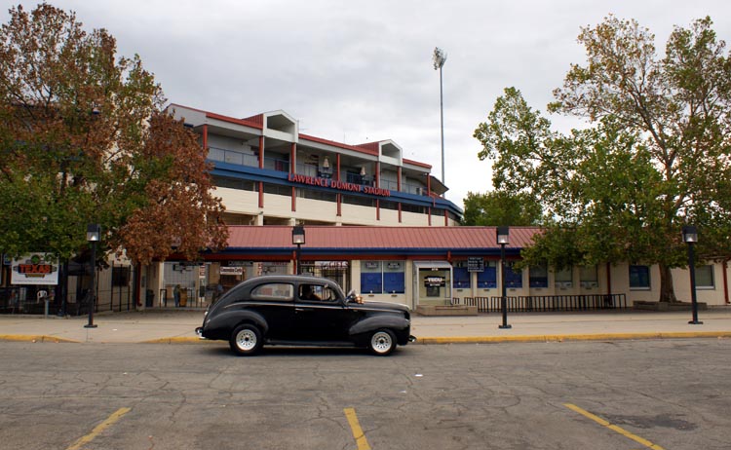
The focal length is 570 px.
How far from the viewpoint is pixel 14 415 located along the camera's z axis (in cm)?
715

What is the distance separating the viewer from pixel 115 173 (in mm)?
22188

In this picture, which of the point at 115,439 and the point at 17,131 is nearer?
the point at 115,439

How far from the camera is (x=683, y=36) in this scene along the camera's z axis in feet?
81.5

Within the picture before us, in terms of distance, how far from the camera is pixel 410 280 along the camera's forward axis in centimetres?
2645

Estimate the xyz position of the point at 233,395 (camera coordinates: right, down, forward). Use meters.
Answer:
(-1.96, 2.54, 8.41)

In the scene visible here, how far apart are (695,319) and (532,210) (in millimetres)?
10218

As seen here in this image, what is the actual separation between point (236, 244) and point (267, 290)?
47.5ft

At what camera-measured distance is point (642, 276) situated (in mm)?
28031

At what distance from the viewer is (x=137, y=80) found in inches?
907

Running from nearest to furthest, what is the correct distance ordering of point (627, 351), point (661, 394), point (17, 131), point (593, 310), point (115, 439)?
point (115, 439) → point (661, 394) → point (627, 351) → point (17, 131) → point (593, 310)

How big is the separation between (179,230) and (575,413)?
18.4m

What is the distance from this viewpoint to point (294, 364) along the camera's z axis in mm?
11383

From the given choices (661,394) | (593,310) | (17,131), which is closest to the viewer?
(661,394)

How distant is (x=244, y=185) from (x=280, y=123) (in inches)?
263

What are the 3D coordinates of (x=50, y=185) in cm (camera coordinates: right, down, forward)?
(-1167, -146, 2094)

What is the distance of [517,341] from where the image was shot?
15.4 metres

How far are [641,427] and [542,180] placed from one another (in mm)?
21422

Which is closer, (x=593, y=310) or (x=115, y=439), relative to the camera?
(x=115, y=439)

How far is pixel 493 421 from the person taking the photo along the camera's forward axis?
23.0 ft

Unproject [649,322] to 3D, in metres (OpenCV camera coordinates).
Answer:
(9.55, 3.29, 19.02)

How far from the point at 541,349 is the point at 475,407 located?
6.77 m

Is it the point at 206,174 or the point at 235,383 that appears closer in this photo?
the point at 235,383
